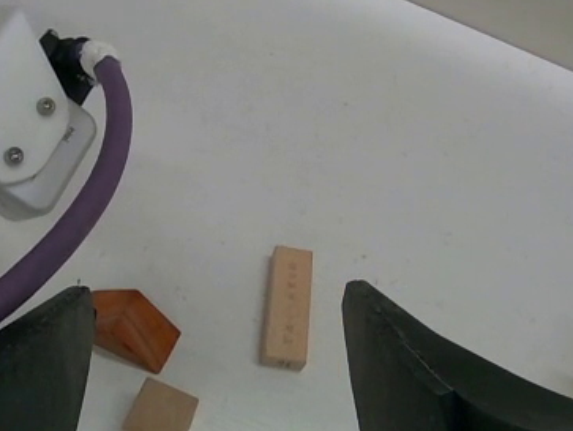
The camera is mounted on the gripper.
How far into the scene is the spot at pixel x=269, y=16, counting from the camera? 0.536 meters
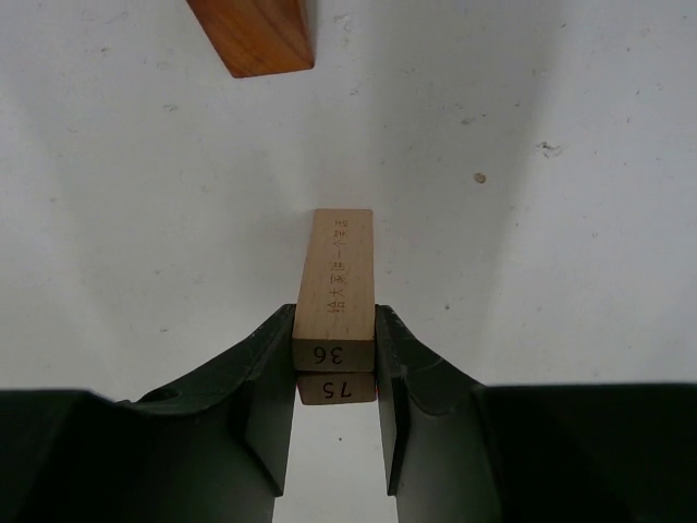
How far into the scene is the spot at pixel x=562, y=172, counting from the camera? 0.170 meters
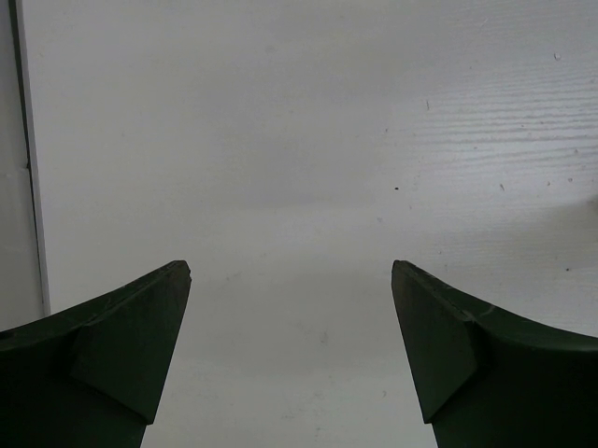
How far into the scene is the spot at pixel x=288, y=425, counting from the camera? 0.316 meters
